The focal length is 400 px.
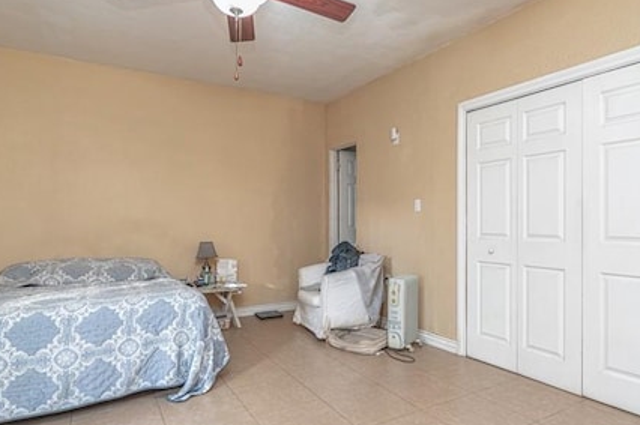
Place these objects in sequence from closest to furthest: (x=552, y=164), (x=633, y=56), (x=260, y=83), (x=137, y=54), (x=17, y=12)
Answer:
(x=633, y=56)
(x=552, y=164)
(x=17, y=12)
(x=137, y=54)
(x=260, y=83)

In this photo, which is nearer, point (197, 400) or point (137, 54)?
point (197, 400)

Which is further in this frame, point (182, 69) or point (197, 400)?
point (182, 69)

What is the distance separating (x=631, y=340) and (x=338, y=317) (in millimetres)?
2288

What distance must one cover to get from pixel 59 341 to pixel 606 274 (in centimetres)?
326

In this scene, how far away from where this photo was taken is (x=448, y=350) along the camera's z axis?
3.35 m

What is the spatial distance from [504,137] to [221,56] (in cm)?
264

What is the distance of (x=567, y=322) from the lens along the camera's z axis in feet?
8.21

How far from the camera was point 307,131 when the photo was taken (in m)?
5.33

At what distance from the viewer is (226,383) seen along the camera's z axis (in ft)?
9.30

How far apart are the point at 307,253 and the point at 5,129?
3.24 m

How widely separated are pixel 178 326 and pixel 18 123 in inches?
106

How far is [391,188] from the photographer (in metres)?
4.14

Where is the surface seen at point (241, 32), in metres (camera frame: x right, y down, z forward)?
(-0.51, -1.20, 2.84)

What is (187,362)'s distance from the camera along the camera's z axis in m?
2.68

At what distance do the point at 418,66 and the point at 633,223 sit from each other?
234 centimetres

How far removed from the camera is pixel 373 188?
4401 mm

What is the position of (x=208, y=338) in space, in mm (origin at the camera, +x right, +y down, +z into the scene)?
(-749, 868, 2759)

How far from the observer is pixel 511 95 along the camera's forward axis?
9.51 ft

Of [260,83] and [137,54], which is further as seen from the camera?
[260,83]

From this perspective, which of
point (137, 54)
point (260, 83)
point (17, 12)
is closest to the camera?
point (17, 12)

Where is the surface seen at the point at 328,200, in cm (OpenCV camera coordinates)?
(14, -15, 538)

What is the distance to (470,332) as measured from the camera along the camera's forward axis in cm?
319
